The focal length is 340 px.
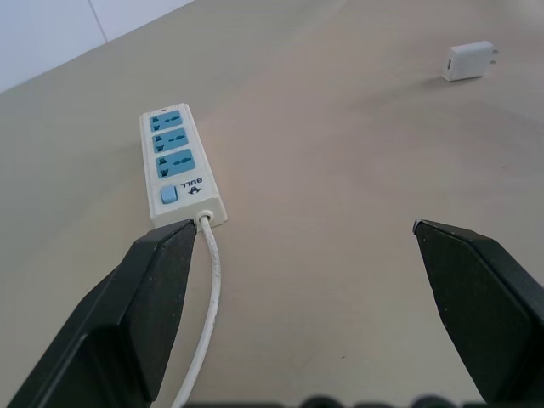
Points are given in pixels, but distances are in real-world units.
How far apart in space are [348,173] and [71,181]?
11.77 inches

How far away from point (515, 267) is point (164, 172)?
10.76 inches

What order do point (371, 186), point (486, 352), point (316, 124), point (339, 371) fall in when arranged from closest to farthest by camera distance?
point (486, 352), point (339, 371), point (371, 186), point (316, 124)

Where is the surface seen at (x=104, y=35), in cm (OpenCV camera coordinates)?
(-31.6, -32.1, 62.3)

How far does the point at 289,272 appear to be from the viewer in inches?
10.15

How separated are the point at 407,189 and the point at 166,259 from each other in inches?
10.64

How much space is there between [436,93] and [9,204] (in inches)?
19.66

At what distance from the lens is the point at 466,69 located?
40.7 cm

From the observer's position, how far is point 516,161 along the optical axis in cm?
30.6

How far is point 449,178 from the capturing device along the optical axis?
0.307m

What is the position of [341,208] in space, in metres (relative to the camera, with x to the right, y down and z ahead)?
(0.060, 0.003, 0.294)

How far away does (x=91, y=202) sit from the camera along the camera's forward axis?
0.341 metres

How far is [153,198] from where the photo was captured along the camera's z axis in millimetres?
272

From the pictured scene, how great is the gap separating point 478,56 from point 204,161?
0.352 metres

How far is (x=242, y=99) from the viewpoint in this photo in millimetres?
449

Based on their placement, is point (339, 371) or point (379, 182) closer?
point (339, 371)

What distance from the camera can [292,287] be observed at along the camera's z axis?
0.248 m

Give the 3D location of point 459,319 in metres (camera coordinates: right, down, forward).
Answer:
(0.045, 0.027, 0.080)

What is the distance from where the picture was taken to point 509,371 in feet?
0.209

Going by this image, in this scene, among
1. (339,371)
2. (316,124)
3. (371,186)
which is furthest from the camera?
(316,124)

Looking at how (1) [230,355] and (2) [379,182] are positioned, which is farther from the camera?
(2) [379,182]

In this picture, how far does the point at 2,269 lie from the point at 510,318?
1.210 ft

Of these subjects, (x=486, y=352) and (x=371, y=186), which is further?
(x=371, y=186)
